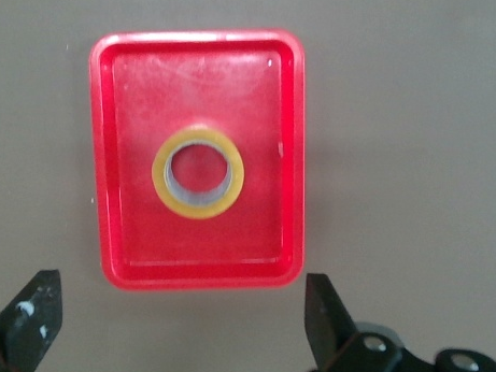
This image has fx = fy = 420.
Q1. Determine the physical width of the tape at (x=192, y=204). (in m) Tell me briefly.
A1. 0.112 metres, roughly.

Q2. So how far away from us is the tape at (x=192, y=204) in this picture? (in m) Tell me briefly.
A2. Somewhere near 0.518 metres.

